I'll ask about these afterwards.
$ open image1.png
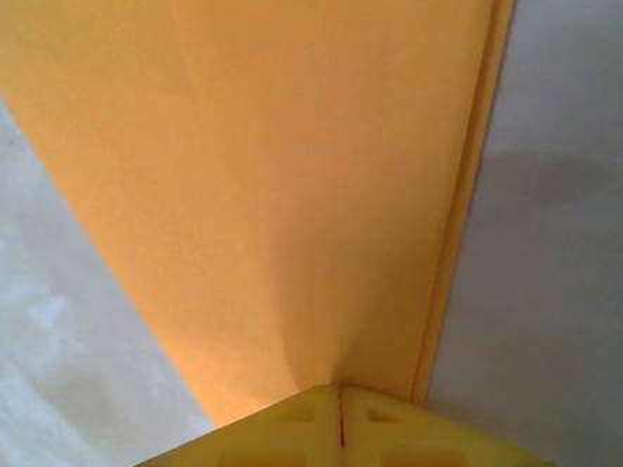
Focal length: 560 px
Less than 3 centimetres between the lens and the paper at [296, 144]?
No
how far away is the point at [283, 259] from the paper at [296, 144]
1.9 centimetres
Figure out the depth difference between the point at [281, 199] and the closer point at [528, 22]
2.3 centimetres
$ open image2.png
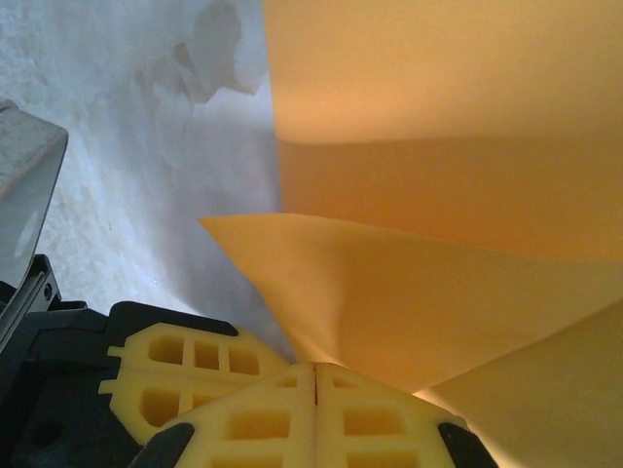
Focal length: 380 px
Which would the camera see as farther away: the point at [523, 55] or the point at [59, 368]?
The point at [59, 368]
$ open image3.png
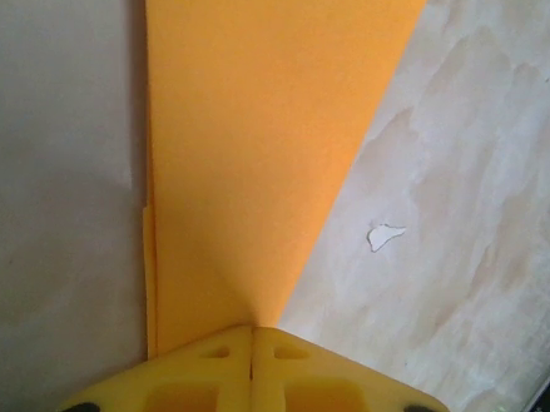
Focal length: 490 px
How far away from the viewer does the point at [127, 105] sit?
6.0 centimetres
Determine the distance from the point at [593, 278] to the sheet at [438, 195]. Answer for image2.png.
3.0 centimetres
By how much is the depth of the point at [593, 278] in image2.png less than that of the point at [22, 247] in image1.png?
5.9 centimetres
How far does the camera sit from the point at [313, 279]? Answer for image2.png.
8.8 centimetres
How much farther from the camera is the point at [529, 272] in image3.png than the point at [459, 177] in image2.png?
15.3 centimetres
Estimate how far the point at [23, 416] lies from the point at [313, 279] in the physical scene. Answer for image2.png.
7.4 centimetres
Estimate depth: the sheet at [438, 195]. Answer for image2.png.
7.8 centimetres
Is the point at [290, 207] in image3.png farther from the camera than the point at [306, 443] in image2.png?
Yes
